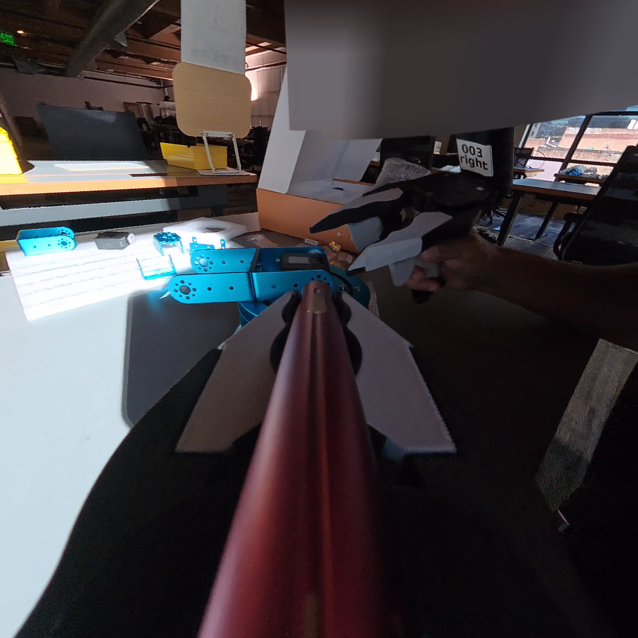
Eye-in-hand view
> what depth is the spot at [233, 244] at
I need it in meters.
0.526
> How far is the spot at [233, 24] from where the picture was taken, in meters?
1.005
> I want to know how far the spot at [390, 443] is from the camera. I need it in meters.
0.065
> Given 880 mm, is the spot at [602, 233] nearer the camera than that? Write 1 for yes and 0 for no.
0
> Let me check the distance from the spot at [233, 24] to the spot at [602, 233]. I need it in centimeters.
221.7
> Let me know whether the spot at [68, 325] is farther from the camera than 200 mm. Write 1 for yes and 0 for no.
1
